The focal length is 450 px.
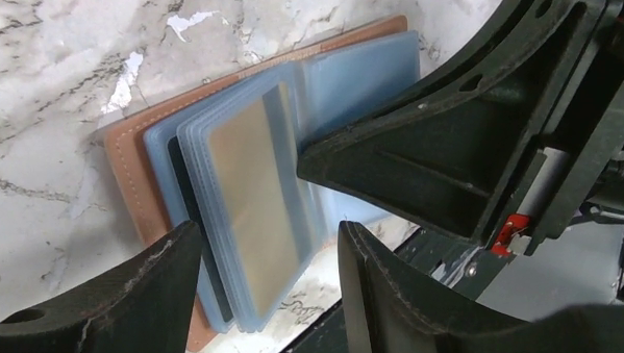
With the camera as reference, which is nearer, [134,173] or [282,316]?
[134,173]

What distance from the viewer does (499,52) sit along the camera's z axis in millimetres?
165

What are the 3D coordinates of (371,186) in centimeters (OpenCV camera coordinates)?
(2.5, 0.4, 19.6)

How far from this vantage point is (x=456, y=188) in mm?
187

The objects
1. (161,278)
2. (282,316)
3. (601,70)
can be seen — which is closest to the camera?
(161,278)

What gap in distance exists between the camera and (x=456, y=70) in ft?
0.610

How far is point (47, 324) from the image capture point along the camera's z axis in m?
0.064

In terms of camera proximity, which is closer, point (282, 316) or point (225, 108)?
point (225, 108)

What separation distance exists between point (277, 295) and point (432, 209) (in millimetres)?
78

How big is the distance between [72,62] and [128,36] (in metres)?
0.020

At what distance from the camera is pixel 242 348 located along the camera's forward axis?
22.4 centimetres

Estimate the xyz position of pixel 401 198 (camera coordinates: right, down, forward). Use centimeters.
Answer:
(3.8, 0.9, 19.5)

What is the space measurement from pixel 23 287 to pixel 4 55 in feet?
0.244

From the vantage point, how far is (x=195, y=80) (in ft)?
0.548

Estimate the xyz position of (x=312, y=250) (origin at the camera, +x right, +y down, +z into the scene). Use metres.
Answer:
(0.000, 0.036, 0.223)

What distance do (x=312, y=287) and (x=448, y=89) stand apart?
0.430ft

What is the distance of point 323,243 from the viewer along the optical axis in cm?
23.2

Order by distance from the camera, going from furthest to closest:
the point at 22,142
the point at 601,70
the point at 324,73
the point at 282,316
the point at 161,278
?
the point at 282,316
the point at 324,73
the point at 601,70
the point at 22,142
the point at 161,278

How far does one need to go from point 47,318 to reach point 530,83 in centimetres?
15.9

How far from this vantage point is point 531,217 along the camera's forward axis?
0.176 meters

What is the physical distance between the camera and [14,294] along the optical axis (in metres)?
0.142

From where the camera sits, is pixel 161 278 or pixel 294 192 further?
pixel 294 192

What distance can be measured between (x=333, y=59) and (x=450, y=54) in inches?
4.40
